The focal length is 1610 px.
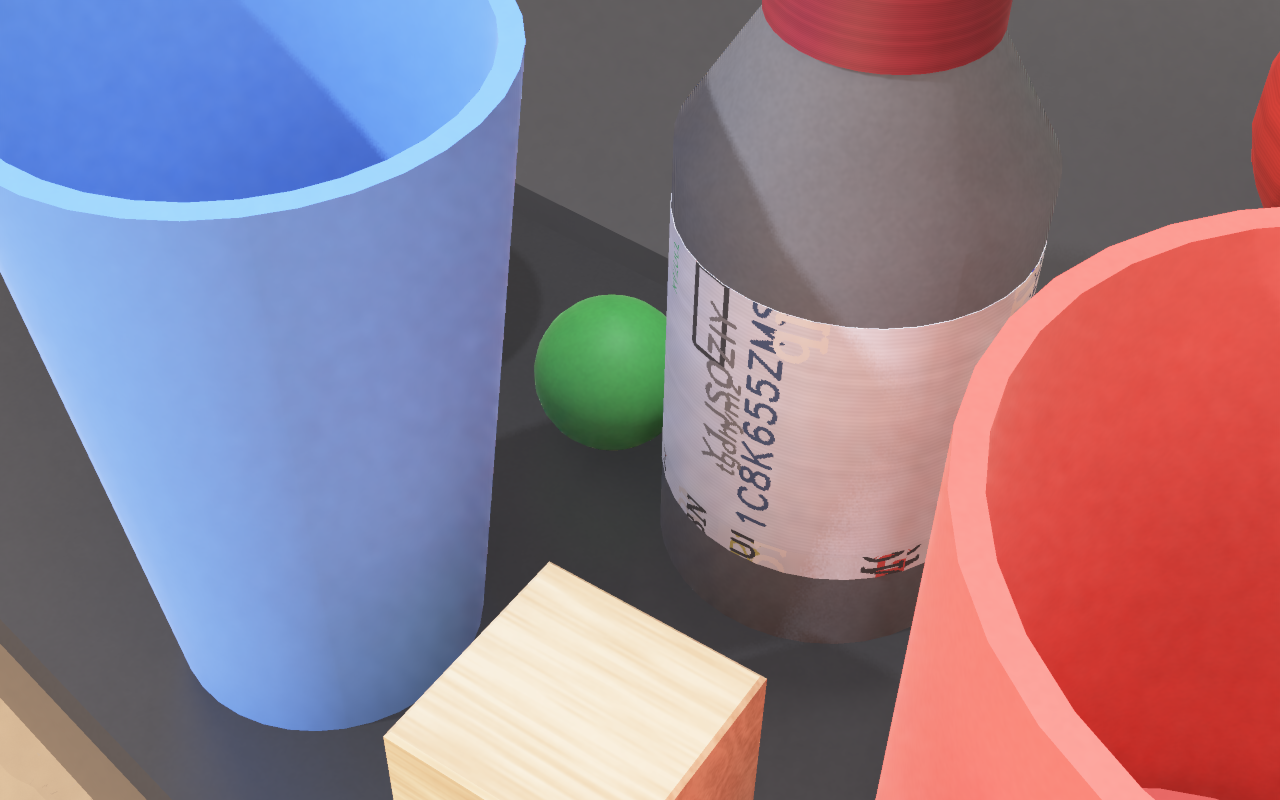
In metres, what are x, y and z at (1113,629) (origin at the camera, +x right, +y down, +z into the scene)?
(0.057, 0.028, 0.195)

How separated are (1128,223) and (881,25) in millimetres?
143

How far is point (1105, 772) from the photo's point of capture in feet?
0.36

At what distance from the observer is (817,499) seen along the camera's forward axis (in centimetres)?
22.2

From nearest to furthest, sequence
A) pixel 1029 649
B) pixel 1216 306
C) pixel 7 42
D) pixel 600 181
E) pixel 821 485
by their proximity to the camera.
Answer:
pixel 1029 649
pixel 1216 306
pixel 7 42
pixel 821 485
pixel 600 181

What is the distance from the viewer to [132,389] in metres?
0.18

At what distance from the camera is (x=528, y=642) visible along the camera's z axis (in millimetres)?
201

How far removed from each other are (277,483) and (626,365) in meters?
0.08

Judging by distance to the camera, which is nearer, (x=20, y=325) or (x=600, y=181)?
(x=20, y=325)

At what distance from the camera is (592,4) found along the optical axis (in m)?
0.36

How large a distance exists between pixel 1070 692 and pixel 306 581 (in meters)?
0.10

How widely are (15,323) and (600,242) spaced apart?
10.8 cm

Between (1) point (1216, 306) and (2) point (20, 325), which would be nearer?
(1) point (1216, 306)

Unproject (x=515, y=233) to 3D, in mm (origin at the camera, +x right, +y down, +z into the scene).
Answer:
(-24, -32, 315)

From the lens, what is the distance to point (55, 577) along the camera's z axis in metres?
0.25

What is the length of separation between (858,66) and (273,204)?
0.07 metres

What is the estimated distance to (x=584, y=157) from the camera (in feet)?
1.05

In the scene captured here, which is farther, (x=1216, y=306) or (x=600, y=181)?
(x=600, y=181)

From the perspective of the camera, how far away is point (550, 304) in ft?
0.98

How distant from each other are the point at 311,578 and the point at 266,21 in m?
0.07

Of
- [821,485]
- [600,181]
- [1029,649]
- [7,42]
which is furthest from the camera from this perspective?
[600,181]

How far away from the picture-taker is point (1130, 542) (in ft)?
0.60

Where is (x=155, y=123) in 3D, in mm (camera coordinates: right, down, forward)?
(-63, -36, 211)
